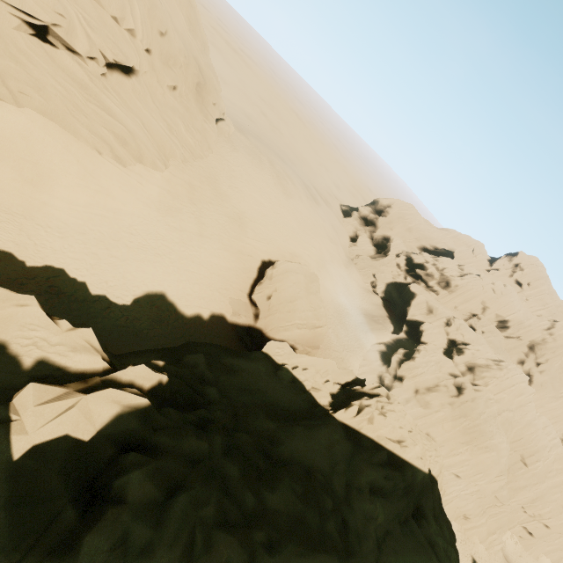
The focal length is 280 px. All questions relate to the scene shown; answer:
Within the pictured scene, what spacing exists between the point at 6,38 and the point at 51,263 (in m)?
13.1

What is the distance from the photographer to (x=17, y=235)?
17.1 metres

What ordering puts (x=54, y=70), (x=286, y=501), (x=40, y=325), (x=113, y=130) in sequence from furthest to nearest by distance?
(x=113, y=130), (x=54, y=70), (x=286, y=501), (x=40, y=325)

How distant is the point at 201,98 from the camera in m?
31.2

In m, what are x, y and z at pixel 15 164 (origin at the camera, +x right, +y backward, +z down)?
(-16.66, -17.62, -7.35)

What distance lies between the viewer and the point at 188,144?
3008cm

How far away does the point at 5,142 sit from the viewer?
17156 mm

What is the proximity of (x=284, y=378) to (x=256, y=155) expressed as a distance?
38.0 m

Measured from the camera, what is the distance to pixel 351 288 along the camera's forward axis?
168 ft

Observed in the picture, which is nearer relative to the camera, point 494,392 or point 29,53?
point 29,53

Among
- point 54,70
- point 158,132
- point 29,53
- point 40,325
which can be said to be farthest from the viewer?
point 158,132

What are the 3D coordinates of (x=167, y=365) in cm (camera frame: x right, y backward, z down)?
(-382, -944, 282)

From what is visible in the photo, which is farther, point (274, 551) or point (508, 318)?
point (508, 318)

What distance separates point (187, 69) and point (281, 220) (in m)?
19.1

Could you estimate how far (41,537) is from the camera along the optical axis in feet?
13.8

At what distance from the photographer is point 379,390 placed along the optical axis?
18.4 metres

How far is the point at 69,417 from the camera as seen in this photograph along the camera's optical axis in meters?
4.95

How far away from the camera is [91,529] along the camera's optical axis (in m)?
4.34

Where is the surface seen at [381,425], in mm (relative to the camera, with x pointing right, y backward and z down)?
(5406, -15242, 7788)

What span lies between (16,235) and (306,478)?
2089cm

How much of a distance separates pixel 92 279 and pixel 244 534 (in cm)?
1862

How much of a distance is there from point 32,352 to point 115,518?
3.81 metres
